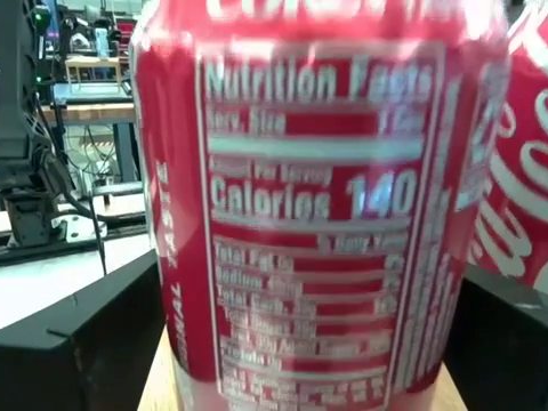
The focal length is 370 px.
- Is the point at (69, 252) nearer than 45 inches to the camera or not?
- Yes
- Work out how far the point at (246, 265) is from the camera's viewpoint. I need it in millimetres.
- The point at (246, 265) sits about 69 millimetres away.
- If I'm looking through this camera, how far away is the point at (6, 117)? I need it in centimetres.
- 38.1 centimetres, roughly.
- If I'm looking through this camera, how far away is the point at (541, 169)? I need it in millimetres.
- It's 110 millimetres away.
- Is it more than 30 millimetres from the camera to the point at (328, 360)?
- Yes
